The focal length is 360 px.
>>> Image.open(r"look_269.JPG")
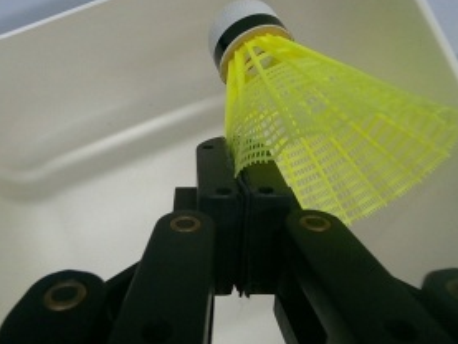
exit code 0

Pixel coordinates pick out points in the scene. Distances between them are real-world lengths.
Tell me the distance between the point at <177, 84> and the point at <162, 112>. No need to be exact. About 0.02 meters.
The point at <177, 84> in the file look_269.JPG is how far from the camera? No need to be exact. About 0.23 meters.
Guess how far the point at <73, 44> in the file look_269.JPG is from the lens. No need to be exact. About 0.17 meters.
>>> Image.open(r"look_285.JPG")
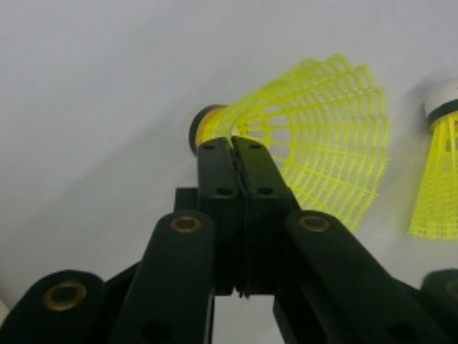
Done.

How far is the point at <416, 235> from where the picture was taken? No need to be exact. About 0.20 meters.
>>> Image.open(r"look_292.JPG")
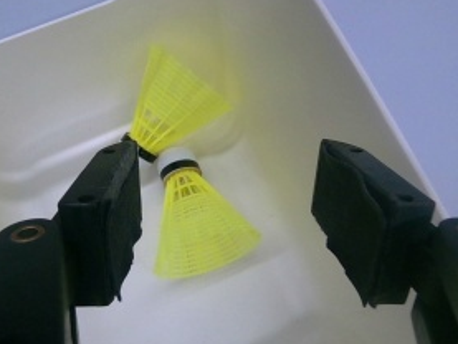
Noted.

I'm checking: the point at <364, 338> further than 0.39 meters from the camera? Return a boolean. False
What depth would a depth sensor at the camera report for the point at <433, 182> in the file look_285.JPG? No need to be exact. About 0.19 meters.
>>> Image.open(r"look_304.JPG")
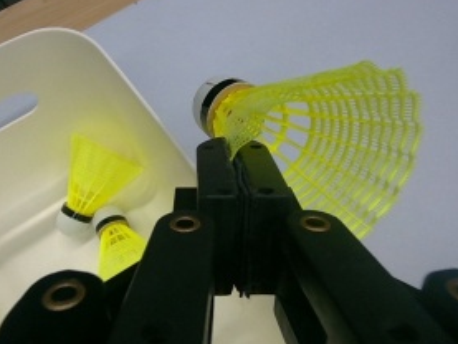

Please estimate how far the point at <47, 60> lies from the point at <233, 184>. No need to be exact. About 0.18 meters.
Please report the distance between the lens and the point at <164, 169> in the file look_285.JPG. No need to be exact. About 0.20 meters.
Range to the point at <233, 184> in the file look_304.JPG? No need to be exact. About 0.09 meters.
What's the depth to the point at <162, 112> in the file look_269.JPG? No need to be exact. About 0.23 meters.
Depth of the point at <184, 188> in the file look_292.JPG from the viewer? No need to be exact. About 0.22 meters.
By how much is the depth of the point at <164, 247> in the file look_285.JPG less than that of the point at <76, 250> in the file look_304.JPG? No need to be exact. 0.23 meters.
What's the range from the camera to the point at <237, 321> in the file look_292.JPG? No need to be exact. About 0.23 meters.
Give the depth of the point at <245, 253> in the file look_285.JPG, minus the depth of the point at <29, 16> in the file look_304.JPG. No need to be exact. -0.31 meters.
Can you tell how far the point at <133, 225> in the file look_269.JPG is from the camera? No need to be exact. About 0.22 meters.
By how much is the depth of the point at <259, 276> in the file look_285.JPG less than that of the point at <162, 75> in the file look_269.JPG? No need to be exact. 0.13 meters.
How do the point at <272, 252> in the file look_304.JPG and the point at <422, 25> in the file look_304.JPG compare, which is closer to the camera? The point at <272, 252> in the file look_304.JPG.
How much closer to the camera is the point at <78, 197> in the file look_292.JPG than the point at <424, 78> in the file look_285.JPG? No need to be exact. 0.14 meters.
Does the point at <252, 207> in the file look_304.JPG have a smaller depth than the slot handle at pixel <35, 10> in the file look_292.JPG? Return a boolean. True
